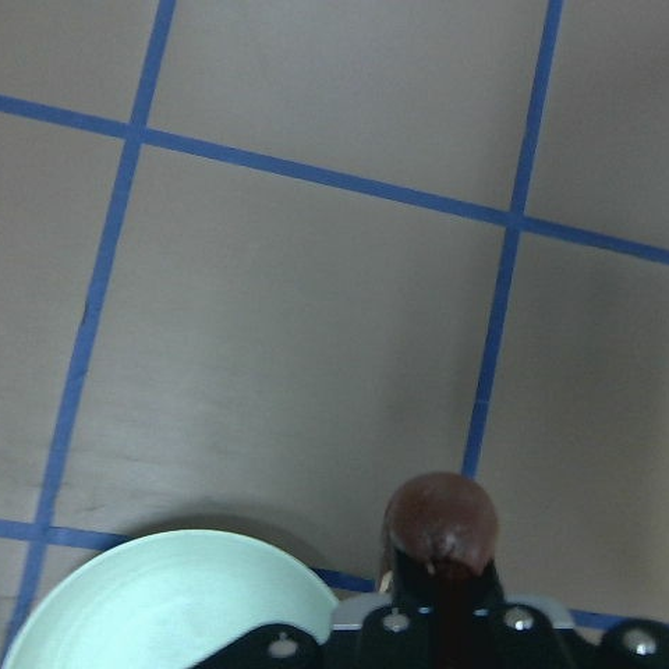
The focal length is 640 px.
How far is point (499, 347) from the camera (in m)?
0.412
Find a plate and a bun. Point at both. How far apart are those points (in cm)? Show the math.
Plate: at (167, 600), depth: about 37.4 cm
Bun: at (439, 519), depth: about 15.5 cm
Gap in the image plane: about 17.9 cm
Depth gap = 37.4 - 15.5 = 21.9 cm
Total distance = sqrt(gap in the image plane^2 + depth gap^2) = sqrt(17.9^2 + 21.9^2) = 28.3 cm
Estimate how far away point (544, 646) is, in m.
0.107
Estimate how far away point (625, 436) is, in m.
0.419
